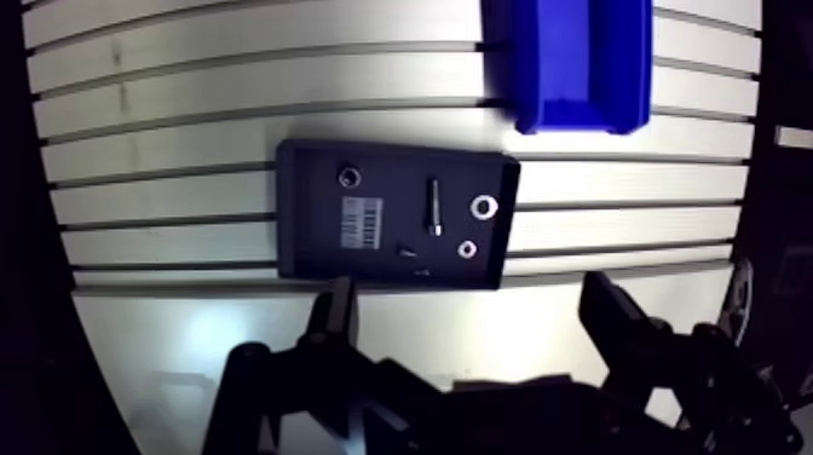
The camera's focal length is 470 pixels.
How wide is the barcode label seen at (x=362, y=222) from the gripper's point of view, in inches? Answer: The barcode label seen at (x=362, y=222): about 1.4 inches.
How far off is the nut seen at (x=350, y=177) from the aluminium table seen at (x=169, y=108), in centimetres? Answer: Looks like 18.3 centimetres.
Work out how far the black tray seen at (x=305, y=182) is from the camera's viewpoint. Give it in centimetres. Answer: Approximately 41.3 centimetres.
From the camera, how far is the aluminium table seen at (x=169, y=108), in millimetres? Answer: Somewhere near 387 millimetres.
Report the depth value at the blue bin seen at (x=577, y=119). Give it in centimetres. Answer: Roughly 37.4 centimetres.
